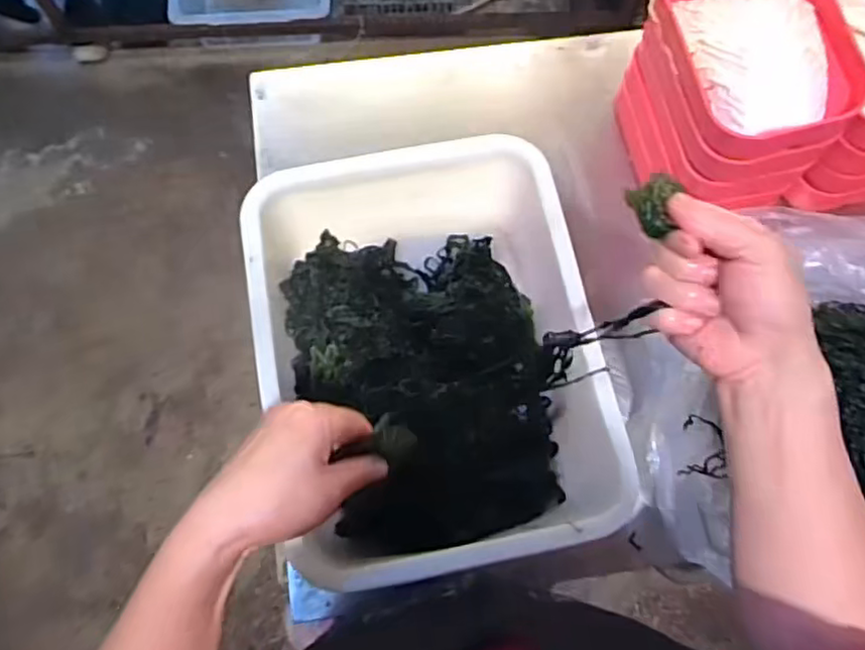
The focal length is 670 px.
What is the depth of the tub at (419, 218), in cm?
56.1
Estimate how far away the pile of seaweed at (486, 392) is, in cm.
55.5
